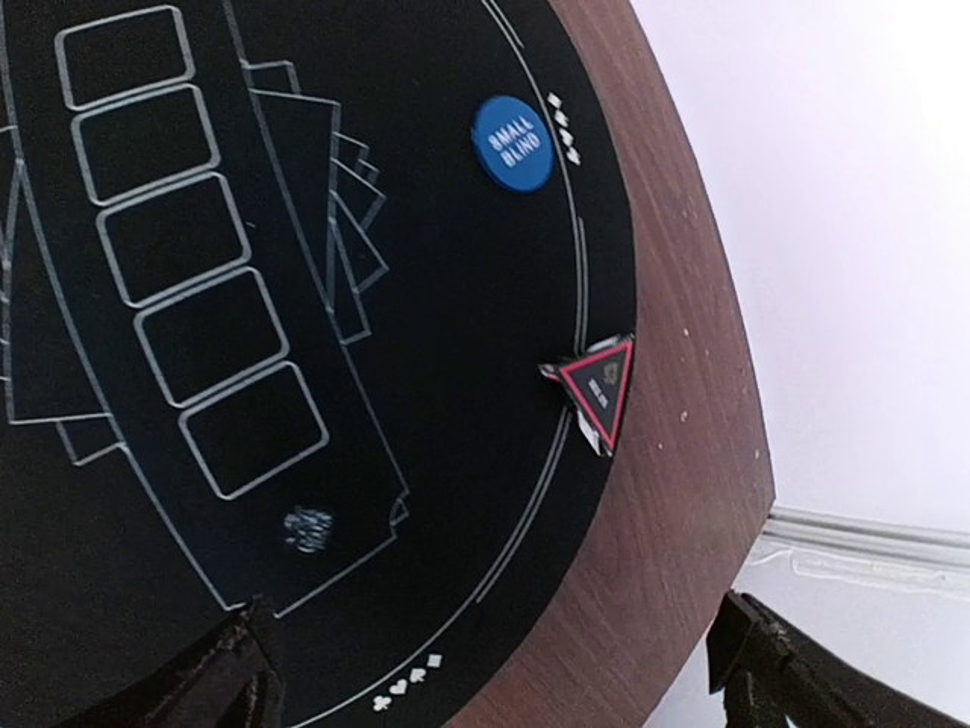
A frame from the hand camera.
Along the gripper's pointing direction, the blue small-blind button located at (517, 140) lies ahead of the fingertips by 19.3 cm.
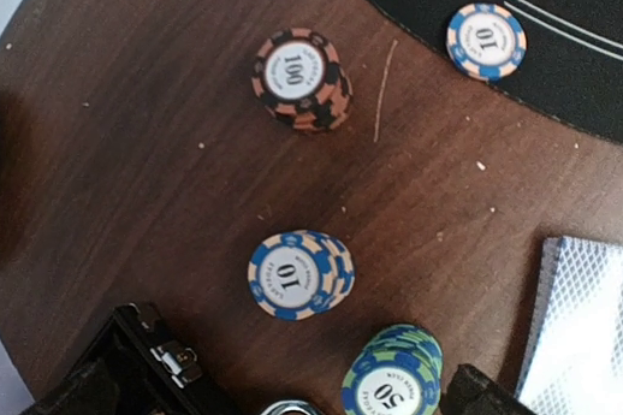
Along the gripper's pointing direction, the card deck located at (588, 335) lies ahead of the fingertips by 3.3 cm.
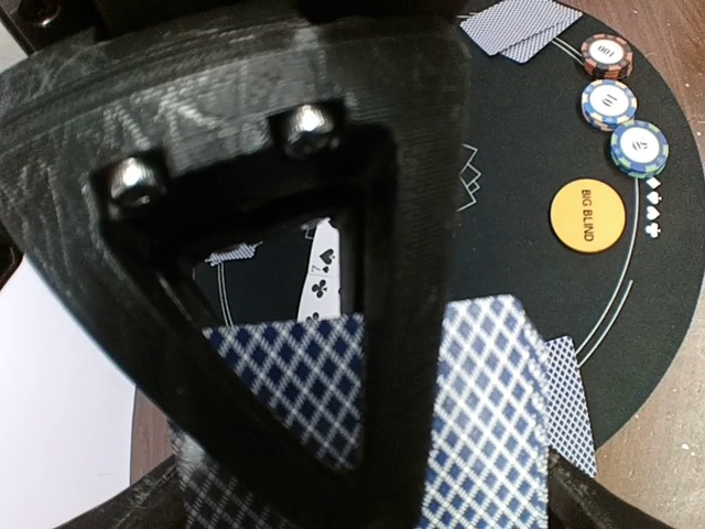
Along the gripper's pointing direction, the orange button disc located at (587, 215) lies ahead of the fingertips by 13.6 cm.
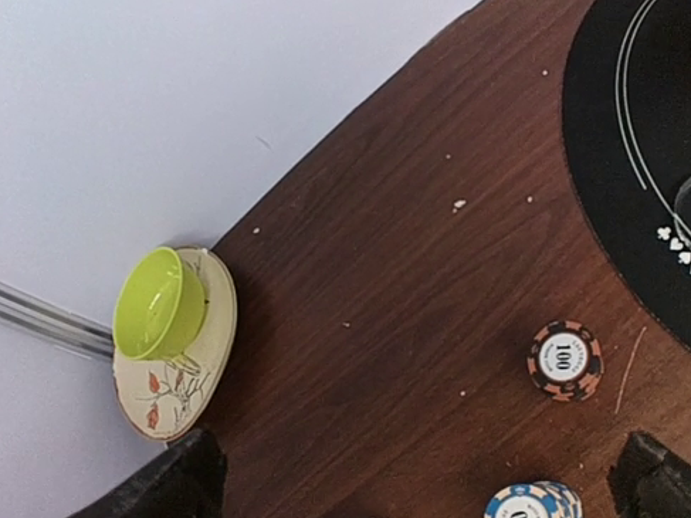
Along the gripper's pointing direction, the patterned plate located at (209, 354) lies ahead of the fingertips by 24.9 cm.
